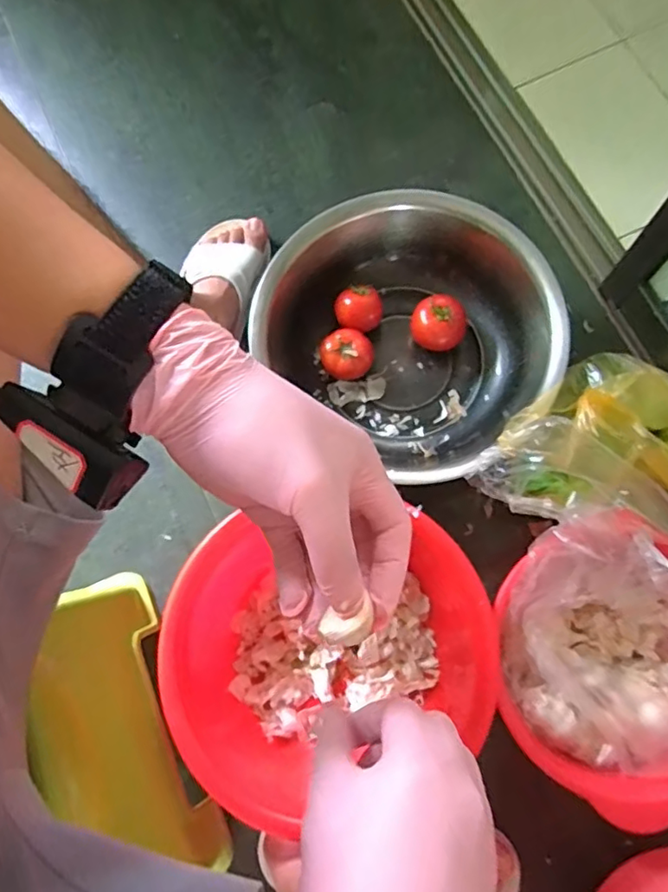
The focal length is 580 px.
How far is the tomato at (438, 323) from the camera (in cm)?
77.3
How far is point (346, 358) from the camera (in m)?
0.75
